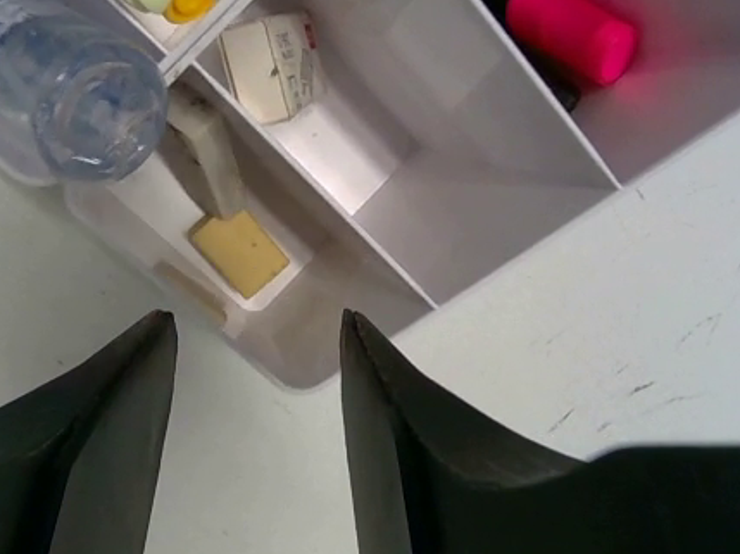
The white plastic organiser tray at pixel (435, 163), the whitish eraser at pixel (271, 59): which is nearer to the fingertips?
whitish eraser
